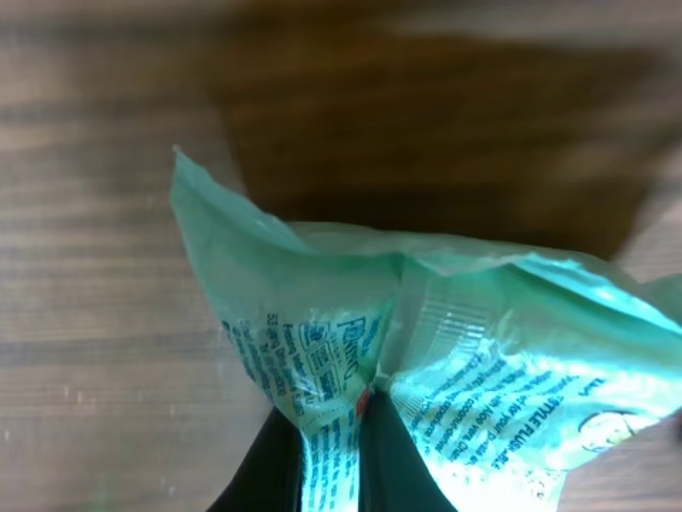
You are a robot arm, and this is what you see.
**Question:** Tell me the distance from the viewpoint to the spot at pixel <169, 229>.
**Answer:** approximately 8.6 centimeters

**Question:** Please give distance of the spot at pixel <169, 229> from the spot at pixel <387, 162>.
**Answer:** approximately 4.3 centimeters

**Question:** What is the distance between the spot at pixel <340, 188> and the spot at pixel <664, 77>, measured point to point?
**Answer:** approximately 4.9 centimeters

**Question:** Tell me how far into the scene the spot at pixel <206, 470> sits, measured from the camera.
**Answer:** approximately 15.6 centimeters

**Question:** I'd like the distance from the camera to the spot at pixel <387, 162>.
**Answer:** approximately 7.5 centimeters

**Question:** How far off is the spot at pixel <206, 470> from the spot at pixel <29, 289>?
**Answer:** approximately 9.0 centimeters

